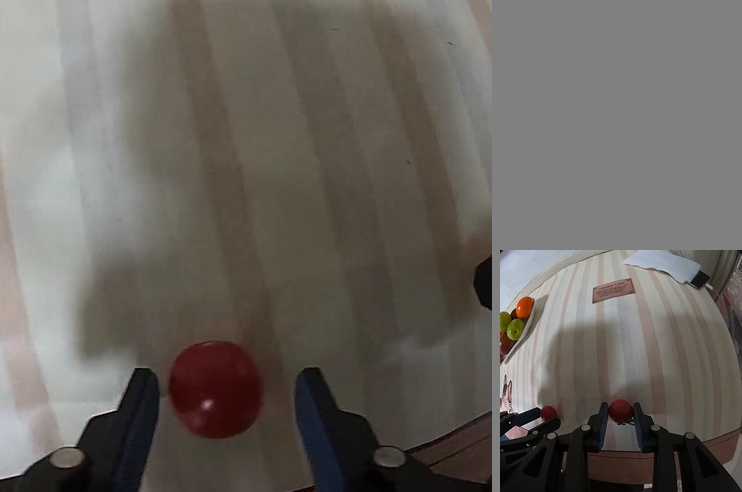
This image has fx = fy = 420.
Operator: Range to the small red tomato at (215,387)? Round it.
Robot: 12 cm
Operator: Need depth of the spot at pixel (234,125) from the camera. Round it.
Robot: 14 cm
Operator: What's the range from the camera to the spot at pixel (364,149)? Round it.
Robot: 15 cm
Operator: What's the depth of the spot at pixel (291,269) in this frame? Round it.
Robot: 14 cm
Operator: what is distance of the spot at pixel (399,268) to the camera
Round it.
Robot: 15 cm
